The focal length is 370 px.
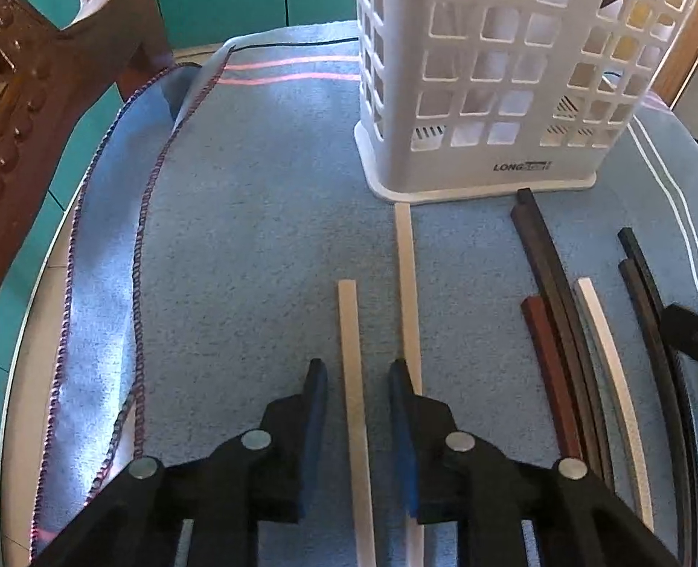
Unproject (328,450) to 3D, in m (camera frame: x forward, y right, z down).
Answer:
(0.116, -0.007, 0.056)

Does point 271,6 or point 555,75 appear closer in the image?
point 555,75

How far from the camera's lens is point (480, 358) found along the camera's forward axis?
0.132 metres

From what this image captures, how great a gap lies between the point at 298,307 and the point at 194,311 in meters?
0.040

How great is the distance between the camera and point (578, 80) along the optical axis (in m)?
0.114

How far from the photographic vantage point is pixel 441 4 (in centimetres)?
8.5

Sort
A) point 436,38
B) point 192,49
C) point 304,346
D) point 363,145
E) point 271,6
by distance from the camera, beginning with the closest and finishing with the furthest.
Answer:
point 436,38
point 304,346
point 363,145
point 271,6
point 192,49

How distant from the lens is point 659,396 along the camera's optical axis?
0.118 m

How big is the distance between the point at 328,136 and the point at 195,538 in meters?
0.181

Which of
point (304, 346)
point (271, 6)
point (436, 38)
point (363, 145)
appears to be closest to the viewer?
point (436, 38)

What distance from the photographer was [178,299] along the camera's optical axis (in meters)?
0.132

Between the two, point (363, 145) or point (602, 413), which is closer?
point (602, 413)

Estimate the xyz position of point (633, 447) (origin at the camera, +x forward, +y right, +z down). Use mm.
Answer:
(107, 116, 67)

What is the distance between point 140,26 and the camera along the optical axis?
0.486 ft

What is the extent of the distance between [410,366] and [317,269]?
0.173ft

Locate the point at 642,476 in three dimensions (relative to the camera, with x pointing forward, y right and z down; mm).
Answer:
(101, 119, 79)

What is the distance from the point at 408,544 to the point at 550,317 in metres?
0.104

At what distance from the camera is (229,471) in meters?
0.068

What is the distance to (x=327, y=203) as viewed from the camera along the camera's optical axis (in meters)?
0.164

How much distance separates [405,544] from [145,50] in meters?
0.266

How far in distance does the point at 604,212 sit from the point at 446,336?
4.82 inches

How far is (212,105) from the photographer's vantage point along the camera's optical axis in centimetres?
18.2

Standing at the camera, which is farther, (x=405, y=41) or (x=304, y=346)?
(x=304, y=346)
